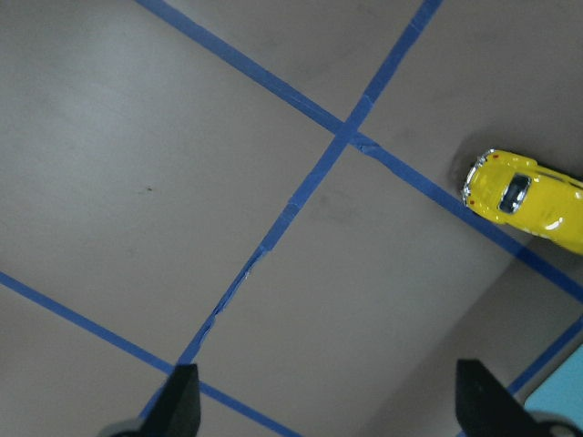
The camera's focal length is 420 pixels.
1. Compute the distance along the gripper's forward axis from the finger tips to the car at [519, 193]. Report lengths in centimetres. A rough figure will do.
12 centimetres.
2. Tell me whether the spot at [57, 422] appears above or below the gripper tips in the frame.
Below.
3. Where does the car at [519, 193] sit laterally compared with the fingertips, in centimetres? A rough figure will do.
Right 13 centimetres.
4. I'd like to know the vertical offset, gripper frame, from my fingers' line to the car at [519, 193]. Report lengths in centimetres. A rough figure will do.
Up 6 centimetres.
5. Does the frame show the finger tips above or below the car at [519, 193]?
Below.
